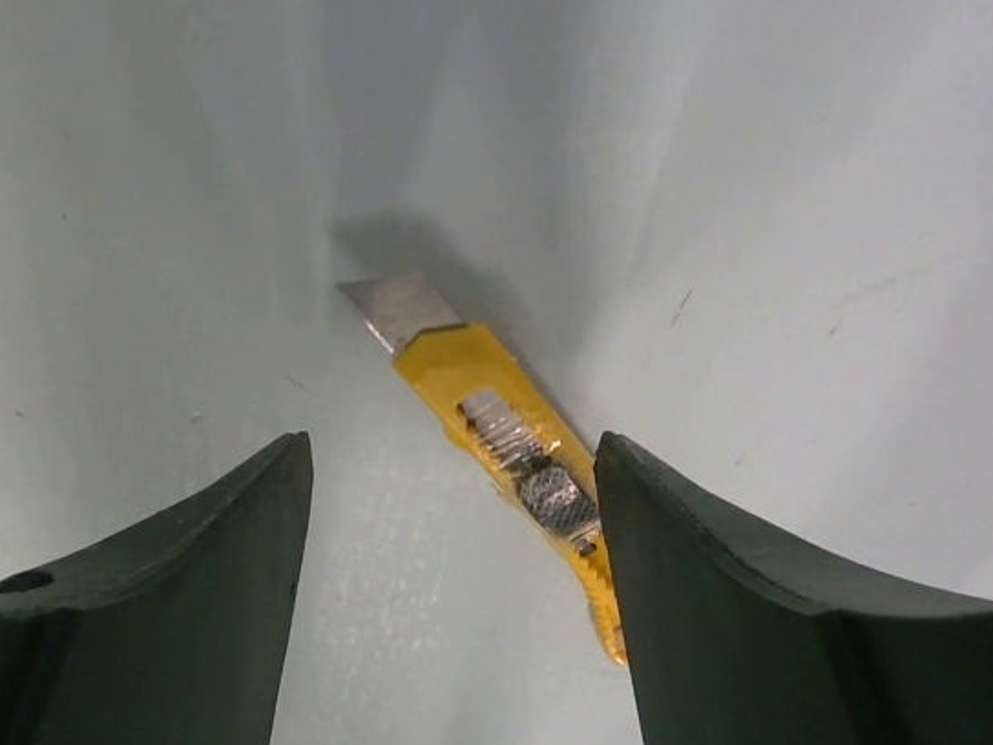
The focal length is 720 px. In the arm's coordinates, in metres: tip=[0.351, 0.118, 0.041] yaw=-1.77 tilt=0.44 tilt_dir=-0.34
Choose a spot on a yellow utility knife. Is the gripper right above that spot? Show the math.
Yellow utility knife: at (510, 473)
Where the gripper would land: (440, 401)
Gap right in the image ~ 0.016 m
Gap up in the image ~ -0.018 m
Image right, in the arm's axes = (cos(yaw), sin(yaw)) = (cos(-1.77), sin(-1.77)) = (-0.198, -0.980)
Image up, in the arm's axes = (-sin(yaw), cos(yaw)) = (0.980, -0.198)
Move = gap right * image right + gap up * image up = 0.016 * (-0.198, -0.980) + (-0.018) * (0.980, -0.198) = (-0.021, -0.012) m
New position = tip + move = (0.351, 0.118) + (-0.021, -0.012) = (0.330, 0.106) m
Length of the move = sqrt((-0.021)**2 + (-0.012)**2) = 0.024 m
Lined up (within 0.02 m)? 0.024 >= 0.02, so no
